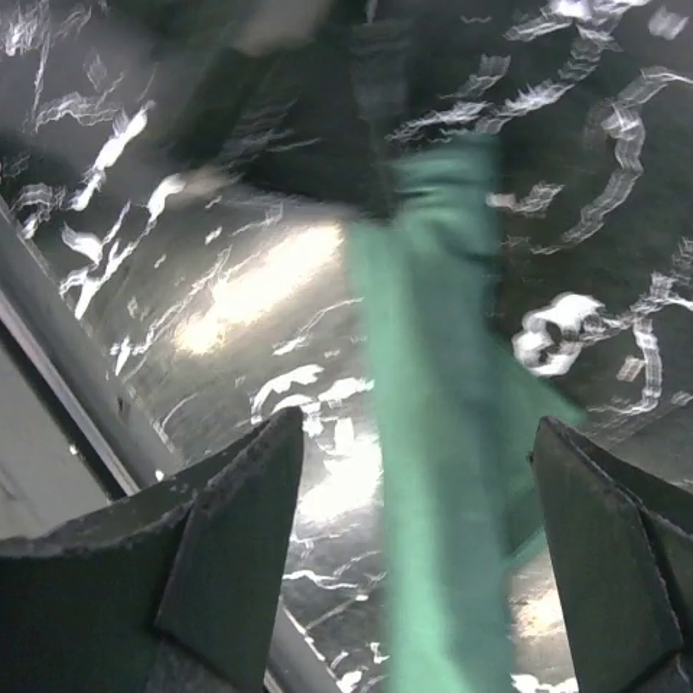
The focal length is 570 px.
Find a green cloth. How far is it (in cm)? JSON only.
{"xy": [459, 407], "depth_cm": 22.3}
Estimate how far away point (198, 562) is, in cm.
8.1
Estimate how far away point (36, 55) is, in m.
0.268
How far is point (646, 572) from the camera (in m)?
0.075
